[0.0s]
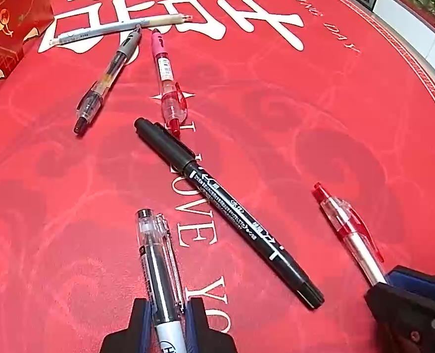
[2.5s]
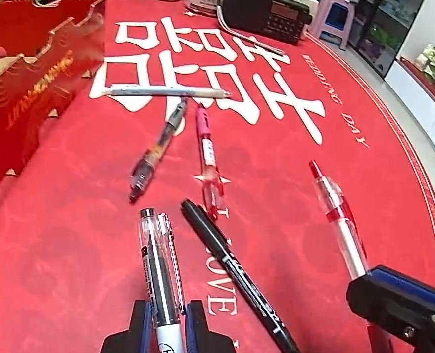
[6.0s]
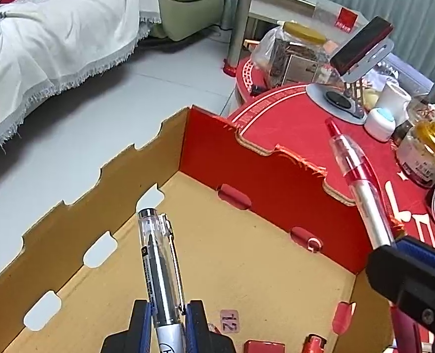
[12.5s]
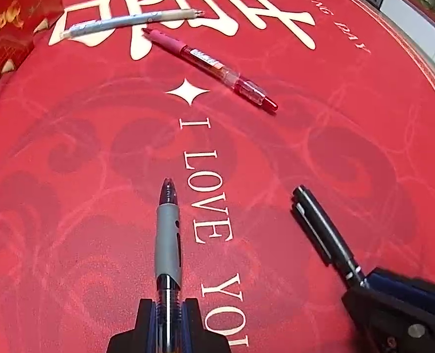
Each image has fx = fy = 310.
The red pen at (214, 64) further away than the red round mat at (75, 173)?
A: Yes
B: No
A: Yes
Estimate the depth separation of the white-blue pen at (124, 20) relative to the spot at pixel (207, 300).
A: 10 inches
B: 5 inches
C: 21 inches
B: 5 inches
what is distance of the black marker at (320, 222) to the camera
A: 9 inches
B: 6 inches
B: 6 inches
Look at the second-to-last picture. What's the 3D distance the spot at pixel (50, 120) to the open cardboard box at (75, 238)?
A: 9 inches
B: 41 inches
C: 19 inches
B: 41 inches
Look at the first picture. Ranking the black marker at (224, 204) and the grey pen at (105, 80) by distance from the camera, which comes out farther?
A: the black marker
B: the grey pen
B: the grey pen
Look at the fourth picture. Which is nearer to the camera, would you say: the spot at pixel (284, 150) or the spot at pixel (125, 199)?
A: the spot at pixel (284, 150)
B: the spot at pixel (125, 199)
B: the spot at pixel (125, 199)
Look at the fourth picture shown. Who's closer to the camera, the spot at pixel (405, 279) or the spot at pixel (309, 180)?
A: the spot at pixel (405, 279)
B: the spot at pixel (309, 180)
A: the spot at pixel (405, 279)
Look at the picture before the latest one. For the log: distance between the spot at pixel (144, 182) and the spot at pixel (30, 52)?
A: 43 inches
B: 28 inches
B: 28 inches
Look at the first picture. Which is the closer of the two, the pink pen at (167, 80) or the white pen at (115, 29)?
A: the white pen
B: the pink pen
B: the pink pen
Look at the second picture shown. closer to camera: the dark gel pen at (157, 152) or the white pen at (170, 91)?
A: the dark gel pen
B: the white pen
A: the dark gel pen
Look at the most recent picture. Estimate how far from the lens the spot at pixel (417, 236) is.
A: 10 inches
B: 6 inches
B: 6 inches
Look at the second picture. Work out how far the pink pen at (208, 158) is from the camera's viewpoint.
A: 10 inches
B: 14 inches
A: 10 inches
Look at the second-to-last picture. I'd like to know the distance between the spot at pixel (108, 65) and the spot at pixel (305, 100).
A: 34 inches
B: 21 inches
A: 34 inches
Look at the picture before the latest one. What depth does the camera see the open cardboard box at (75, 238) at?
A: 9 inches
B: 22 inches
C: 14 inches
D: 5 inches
A: 9 inches
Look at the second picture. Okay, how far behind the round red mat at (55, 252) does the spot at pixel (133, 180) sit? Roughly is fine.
2 inches
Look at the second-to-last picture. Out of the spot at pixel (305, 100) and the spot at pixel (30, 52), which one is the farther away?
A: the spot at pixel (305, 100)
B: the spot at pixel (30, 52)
B: the spot at pixel (30, 52)
